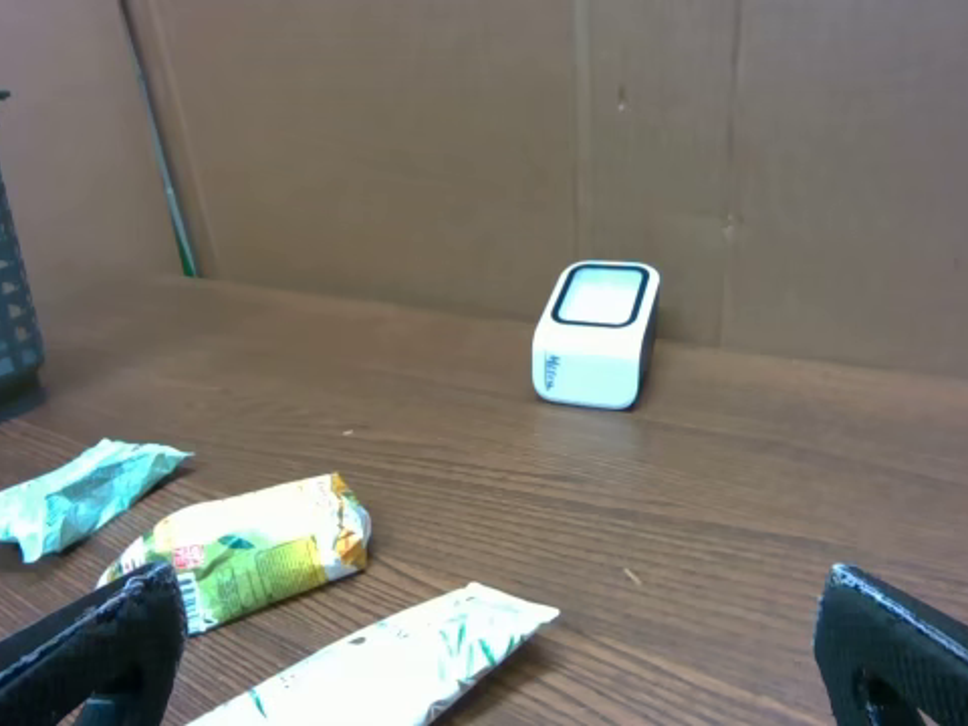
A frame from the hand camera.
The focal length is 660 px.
### If a loop walks image rows from top to bottom, which of the packet @ (267,543) or the white barcode scanner does it hit last?
The packet

### To drag the packet @ (267,543) toward the middle of the image, which side of it do you hold, right or left?
Right

### If the packet @ (267,543) tows the white barcode scanner behind it, which way is the pair heading in the image, left or right?
Left

### If a background remover erased everything farther away than the nearer of the packet @ (267,543) and the white barcode scanner, would the packet @ (267,543) survive?
Yes

